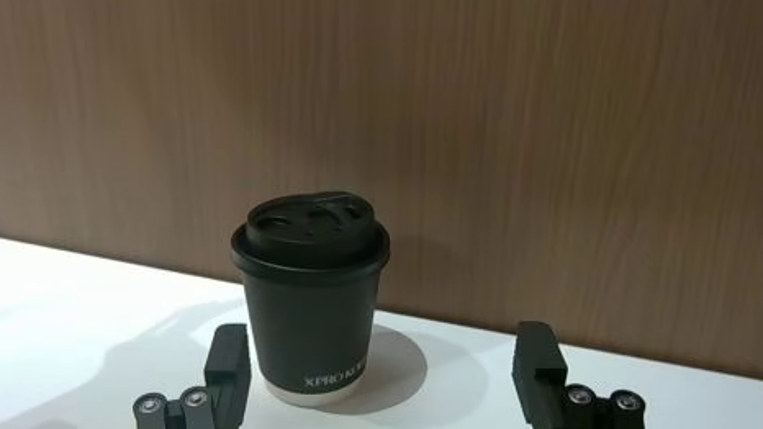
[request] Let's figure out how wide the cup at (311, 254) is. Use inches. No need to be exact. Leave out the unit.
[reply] 3
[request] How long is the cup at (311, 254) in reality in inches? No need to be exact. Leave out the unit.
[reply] 5
